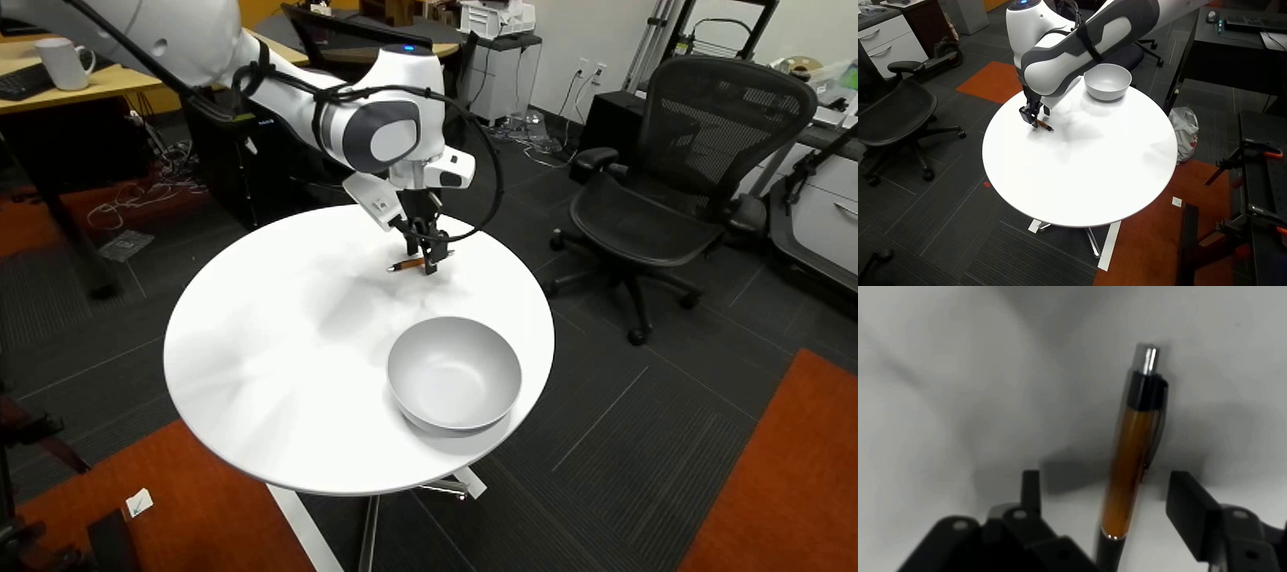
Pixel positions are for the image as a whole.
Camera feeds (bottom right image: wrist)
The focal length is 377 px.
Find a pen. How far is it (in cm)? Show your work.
Location: (1129, 462)
Edge pixels: (1113, 455), (1151, 463)
Size in the image = sqrt((1151 - 1113)^2 + (463 - 455)^2) = 39 px
True size ≈ 1.8 cm
Depth = focal length * true size / size in the image = 377 * 1.8 / 39 = 17.4 cm
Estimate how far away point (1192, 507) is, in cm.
14.1
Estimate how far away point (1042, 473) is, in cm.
17.5
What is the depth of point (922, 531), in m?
0.190
